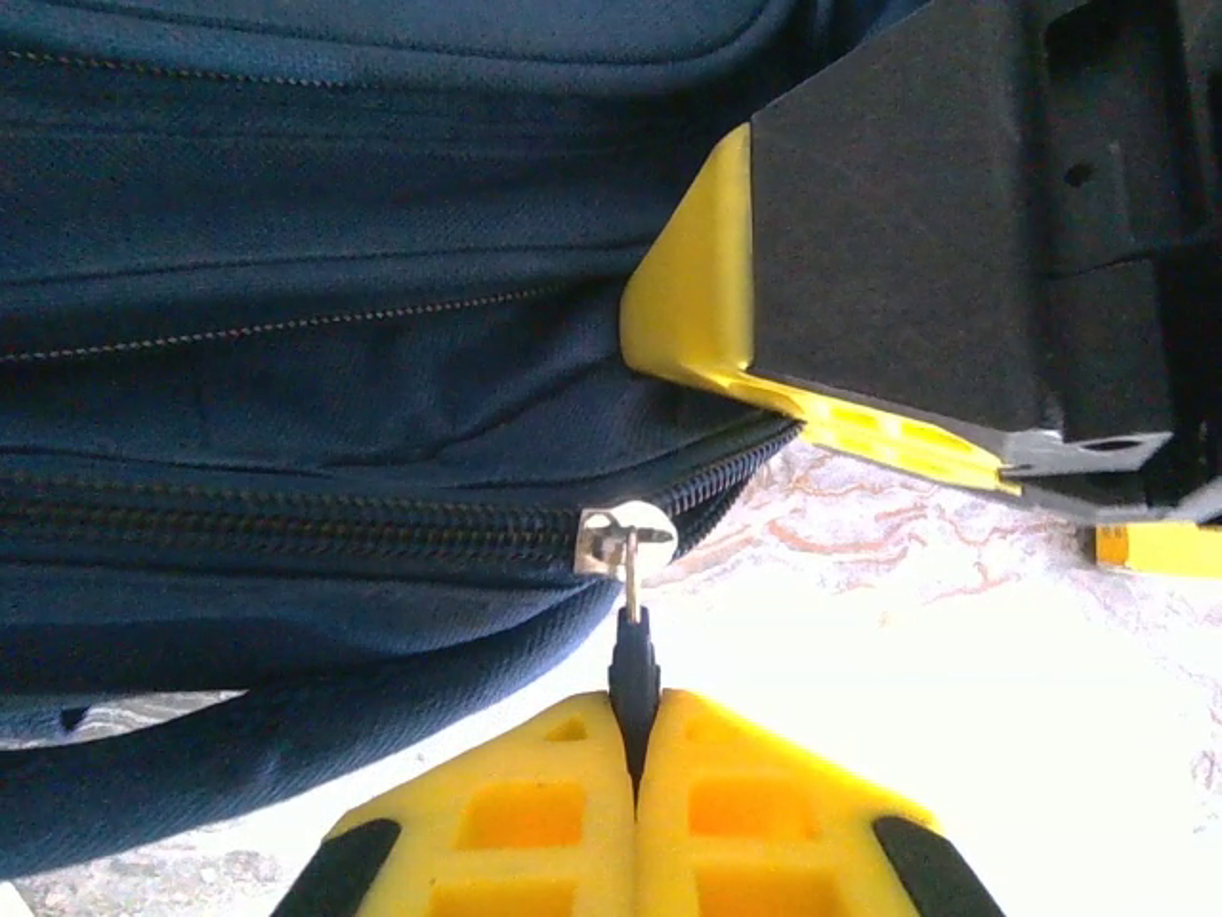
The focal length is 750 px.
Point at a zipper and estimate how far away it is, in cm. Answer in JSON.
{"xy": [548, 539], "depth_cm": 10.1}
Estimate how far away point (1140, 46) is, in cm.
8.2
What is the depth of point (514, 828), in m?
0.07
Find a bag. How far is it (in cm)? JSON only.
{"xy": [312, 495], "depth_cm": 9.4}
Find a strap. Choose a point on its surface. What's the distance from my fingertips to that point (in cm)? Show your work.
Where the fingertips would meet: pixel (630, 741), depth ≈ 9.3 cm
Strap: pixel (100, 797), depth ≈ 11.0 cm
Forward = object depth − fingertip depth = 11.0 − 9.3 = 1.7 cm
Right of the fingertips ≈ -7.8 cm
Down from the fingertips ≈ 1.5 cm
Straight-line distance = √(forward² + right² + down²) = √(1.7² + (-7.8)² + 1.5²) = 8.1 cm
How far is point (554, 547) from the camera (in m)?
0.10
